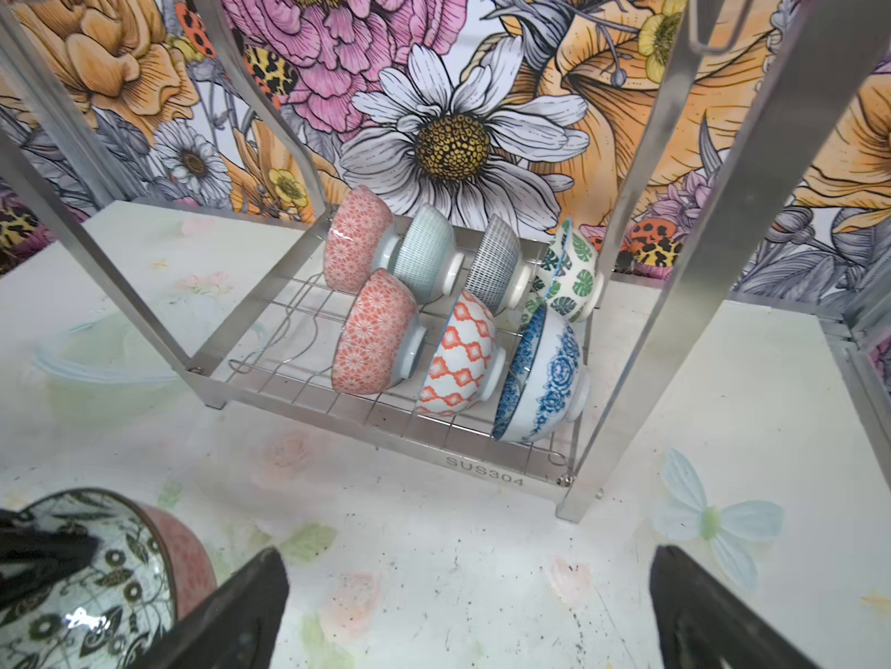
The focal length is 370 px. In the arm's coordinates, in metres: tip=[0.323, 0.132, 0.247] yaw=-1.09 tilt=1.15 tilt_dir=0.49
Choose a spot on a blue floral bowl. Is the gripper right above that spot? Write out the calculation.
Blue floral bowl: at (547, 384)
Where the gripper would land: (470, 643)
Gap right in the picture ≈ 0.059 m
Gap up in the picture ≈ 0.133 m
Picture right, in the arm's axes = (cos(yaw), sin(yaw)) = (cos(-1.09), sin(-1.09)) = (0.462, -0.887)
Picture up, in the arm's axes = (-sin(yaw), cos(yaw)) = (0.887, 0.462)
Move = gap right × picture right + gap up × picture up = 0.059 × (0.462, -0.887) + 0.133 × (0.887, 0.462) = (0.145, 0.009) m
Target = tip + move = (0.323, 0.132) + (0.145, 0.009) = (0.468, 0.141) m
Length of the move = √(0.145² + 0.009²) = 0.145 m
Lined up (within 0.02 m)? 0.145 ≥ 0.02, so no
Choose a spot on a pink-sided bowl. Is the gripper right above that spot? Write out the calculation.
Pink-sided bowl: at (362, 240)
Where the gripper would land: (470, 643)
Gap right in the picture ≈ -0.109 m
Gap up in the picture ≈ 0.315 m
Picture right, in the arm's axes = (cos(yaw), sin(yaw)) = (cos(-1.09), sin(-1.09)) = (0.462, -0.887)
Picture up, in the arm's axes = (-sin(yaw), cos(yaw)) = (0.887, 0.462)
Move = gap right × picture right + gap up × picture up = -0.109 × (0.462, -0.887) + 0.315 × (0.887, 0.462) = (0.229, 0.242) m
Target = tip + move = (0.323, 0.132) + (0.229, 0.242) = (0.552, 0.374) m
Length of the move = √(0.229² + 0.242²) = 0.333 m
Lined up (within 0.02 m)? 0.333 ≥ 0.02, so no
